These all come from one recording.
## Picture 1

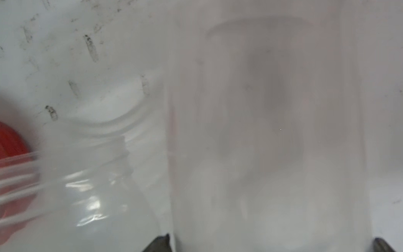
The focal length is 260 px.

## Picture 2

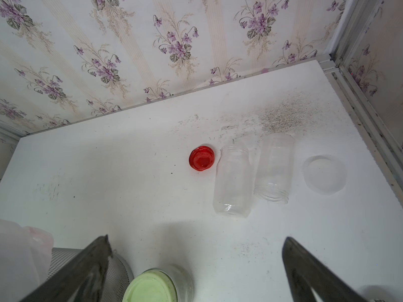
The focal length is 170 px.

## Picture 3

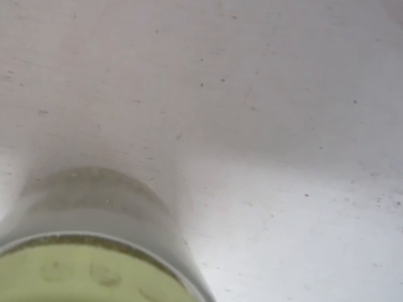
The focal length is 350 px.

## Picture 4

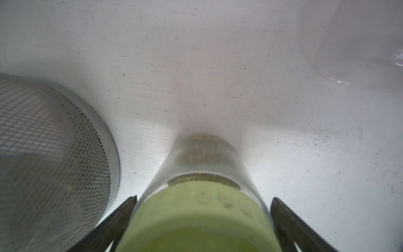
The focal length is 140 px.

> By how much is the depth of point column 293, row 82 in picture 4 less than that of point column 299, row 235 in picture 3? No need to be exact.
4 centimetres
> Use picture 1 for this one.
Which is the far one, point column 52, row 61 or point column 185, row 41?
point column 52, row 61
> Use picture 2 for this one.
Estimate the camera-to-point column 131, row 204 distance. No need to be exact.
43 centimetres
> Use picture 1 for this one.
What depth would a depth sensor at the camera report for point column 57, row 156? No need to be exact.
16 centimetres
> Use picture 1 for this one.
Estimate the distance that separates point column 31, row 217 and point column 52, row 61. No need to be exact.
8 centimetres
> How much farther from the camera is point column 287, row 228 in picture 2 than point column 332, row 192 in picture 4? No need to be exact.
16 centimetres
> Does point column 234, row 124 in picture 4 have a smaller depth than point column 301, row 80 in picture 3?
yep
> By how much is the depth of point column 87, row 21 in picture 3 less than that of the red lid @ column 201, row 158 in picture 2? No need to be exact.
28 centimetres
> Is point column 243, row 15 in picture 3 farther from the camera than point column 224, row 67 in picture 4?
yep
